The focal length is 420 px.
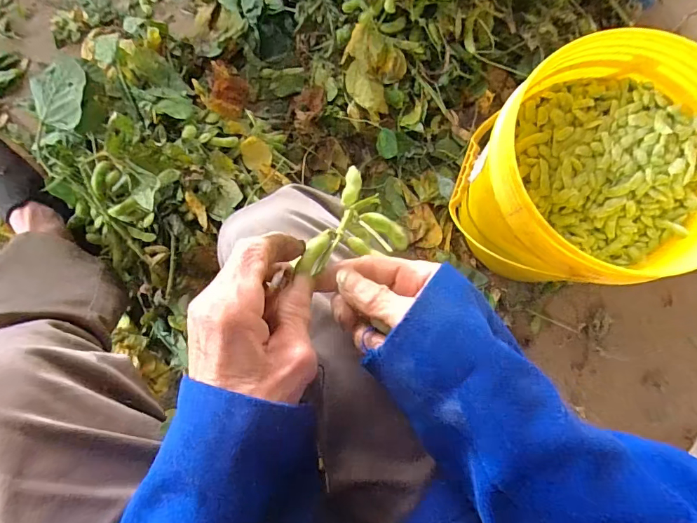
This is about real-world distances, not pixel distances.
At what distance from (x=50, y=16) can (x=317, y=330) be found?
774 millimetres

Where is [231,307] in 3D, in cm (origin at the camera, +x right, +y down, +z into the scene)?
(-5.8, 2.3, 20.8)

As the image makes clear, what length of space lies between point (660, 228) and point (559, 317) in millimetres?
212

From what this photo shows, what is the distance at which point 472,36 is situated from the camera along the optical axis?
2.015 ft

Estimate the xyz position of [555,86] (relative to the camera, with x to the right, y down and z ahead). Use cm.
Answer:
(24.7, -20.9, 50.0)

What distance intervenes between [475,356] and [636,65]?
445 millimetres

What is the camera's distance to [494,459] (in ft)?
0.757

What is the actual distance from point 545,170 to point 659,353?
0.382 metres

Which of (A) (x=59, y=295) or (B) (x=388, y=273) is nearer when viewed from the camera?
(B) (x=388, y=273)

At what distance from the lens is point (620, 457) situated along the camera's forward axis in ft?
0.773

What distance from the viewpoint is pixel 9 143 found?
59.6 cm

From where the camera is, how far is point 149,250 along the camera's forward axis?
1.852 feet

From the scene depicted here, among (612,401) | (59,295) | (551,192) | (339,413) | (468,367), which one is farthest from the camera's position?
(612,401)

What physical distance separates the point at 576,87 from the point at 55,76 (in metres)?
0.631

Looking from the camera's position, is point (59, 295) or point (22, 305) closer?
point (22, 305)

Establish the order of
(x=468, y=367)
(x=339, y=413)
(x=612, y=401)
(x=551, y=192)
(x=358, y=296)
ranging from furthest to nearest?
(x=612, y=401) → (x=551, y=192) → (x=339, y=413) → (x=358, y=296) → (x=468, y=367)

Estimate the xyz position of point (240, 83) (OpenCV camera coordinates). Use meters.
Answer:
(-0.153, -0.253, 0.593)

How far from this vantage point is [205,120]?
57.7 cm

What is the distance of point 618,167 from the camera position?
0.463 meters

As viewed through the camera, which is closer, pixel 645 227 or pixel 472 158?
pixel 645 227

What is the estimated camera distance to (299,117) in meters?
0.659

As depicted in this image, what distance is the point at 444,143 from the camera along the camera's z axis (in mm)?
660

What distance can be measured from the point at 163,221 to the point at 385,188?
0.332 meters
